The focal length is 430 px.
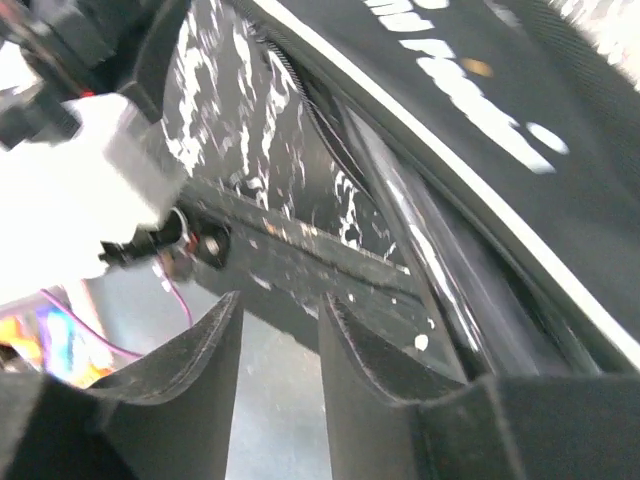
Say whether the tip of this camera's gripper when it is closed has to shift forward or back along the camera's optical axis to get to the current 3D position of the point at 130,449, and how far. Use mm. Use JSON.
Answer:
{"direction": "back", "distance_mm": 97}

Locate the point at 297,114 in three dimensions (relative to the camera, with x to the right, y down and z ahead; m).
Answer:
(-0.026, -0.140, 0.485)

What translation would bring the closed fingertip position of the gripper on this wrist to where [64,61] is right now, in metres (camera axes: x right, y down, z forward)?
(-0.079, -0.086, 0.001)

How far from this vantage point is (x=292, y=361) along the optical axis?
22.64 inches

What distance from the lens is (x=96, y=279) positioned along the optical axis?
2.595ft

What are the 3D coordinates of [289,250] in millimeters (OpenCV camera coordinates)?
(-39, 13, 540)

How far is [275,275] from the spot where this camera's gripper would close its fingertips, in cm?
41.3

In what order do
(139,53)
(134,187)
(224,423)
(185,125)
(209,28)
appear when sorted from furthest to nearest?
(185,125) → (209,28) → (139,53) → (134,187) → (224,423)

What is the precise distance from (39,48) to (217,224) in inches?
17.51

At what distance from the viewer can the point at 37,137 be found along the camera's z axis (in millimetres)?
115

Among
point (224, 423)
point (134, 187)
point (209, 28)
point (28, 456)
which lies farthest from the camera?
point (209, 28)

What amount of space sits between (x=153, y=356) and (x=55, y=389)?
2.06 inches

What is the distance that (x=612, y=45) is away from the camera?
336 mm

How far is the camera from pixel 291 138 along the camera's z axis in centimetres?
49.6

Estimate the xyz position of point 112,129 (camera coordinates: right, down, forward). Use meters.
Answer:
(-0.062, -0.033, 0.124)

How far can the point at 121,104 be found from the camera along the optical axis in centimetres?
12.8

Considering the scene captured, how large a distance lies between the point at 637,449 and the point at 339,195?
454 millimetres

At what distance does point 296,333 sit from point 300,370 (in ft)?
0.176

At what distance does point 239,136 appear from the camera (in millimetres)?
534

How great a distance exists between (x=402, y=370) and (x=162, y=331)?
2.312 ft

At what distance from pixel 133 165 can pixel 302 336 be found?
17.70 inches

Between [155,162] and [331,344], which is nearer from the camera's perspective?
[331,344]

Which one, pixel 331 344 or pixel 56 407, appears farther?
pixel 331 344

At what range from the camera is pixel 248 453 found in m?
0.672

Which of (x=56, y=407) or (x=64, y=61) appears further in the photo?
(x=64, y=61)

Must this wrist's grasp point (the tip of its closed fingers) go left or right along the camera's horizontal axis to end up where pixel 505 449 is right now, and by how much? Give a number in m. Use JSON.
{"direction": "right", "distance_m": 0.028}

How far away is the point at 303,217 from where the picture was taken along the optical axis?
0.513 metres
